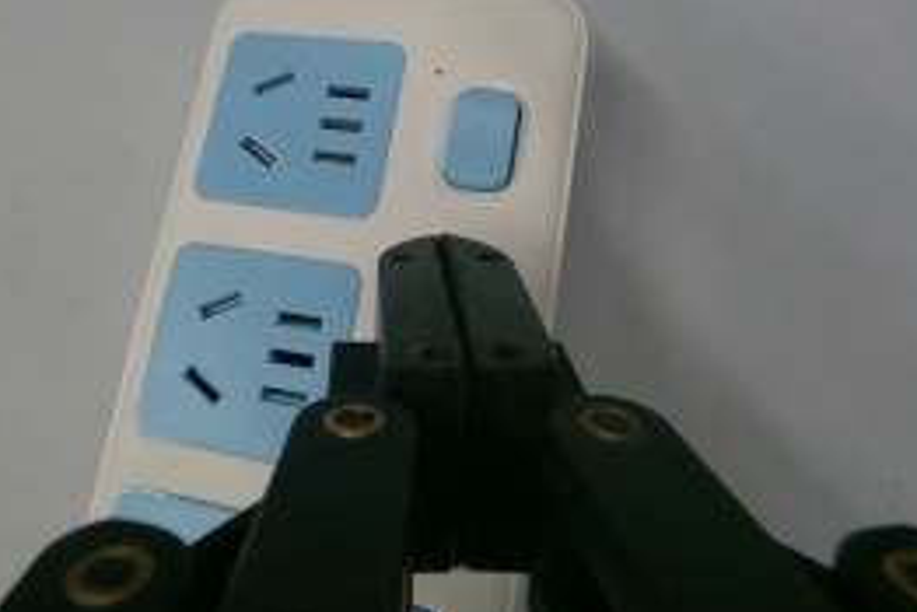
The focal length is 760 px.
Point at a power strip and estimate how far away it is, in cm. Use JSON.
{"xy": [320, 295], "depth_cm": 12.7}
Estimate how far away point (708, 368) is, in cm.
13.9
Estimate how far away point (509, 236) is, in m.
0.124
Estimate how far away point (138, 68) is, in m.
0.183
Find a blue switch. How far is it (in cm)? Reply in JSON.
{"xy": [484, 138], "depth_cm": 12.8}
